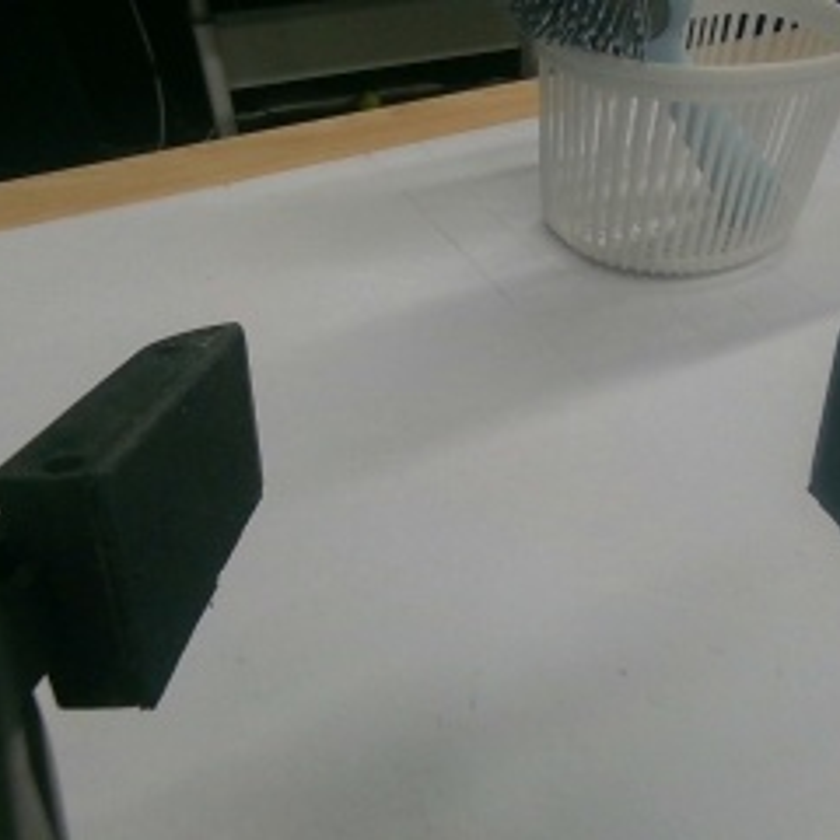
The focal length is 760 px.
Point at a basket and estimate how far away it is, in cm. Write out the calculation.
Position in the image: (694, 148)
Opposite edges: (540, 138), (831, 138)
Apparent span = 831 - 540 = 291 px
True span: about 12.3 cm
Depth = focal length * true span / apparent span = 760 * 12.3 / 291 = 32.1 cm
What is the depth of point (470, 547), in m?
0.235
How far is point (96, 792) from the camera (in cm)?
17.9
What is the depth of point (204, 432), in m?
0.088
